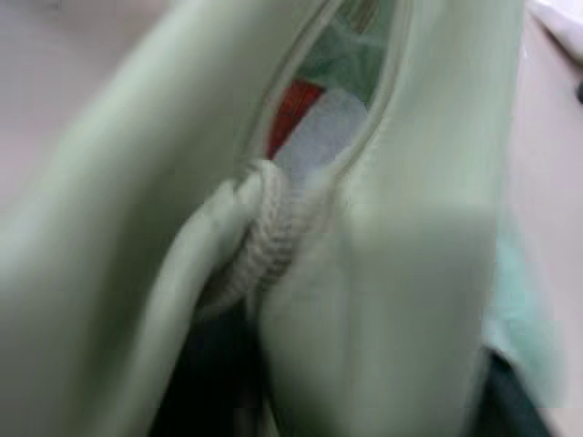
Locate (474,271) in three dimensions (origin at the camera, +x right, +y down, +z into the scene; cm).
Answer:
(2.3, 0.7, 4.4)

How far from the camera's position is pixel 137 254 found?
0.226ft

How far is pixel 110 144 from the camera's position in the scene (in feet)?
0.244

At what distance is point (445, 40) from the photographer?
2.40 inches

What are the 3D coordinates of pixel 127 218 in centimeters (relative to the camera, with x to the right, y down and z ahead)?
(-3.2, 0.0, 7.2)

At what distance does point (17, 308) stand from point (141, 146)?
1.69 inches

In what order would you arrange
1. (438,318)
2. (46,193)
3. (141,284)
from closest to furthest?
(438,318)
(141,284)
(46,193)

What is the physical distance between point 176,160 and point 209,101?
1.3 centimetres

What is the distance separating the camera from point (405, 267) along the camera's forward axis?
0.145 ft

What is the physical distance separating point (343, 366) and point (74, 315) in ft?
0.182

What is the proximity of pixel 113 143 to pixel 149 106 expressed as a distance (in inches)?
0.49

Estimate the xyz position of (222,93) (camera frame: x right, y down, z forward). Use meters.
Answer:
(-0.012, -0.024, 0.067)

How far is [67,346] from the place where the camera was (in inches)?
2.84

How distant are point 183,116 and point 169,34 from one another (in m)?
0.016

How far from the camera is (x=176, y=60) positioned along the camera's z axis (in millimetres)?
66

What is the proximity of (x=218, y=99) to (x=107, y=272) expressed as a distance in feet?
0.136

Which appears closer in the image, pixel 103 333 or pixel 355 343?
pixel 355 343

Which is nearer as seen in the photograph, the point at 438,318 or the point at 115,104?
the point at 438,318

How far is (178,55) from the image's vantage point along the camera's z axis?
6.6cm

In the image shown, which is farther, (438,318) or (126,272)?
(126,272)

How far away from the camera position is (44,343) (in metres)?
0.072

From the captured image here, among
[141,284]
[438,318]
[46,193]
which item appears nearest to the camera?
[438,318]

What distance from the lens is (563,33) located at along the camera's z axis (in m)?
0.504
